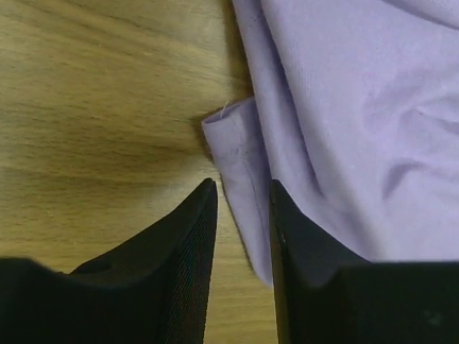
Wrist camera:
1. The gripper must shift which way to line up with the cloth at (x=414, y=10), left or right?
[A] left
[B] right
[B] right
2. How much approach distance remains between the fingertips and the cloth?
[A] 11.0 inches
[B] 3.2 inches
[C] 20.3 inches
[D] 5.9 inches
[B] 3.2 inches
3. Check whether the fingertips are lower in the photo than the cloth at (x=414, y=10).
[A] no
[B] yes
[B] yes
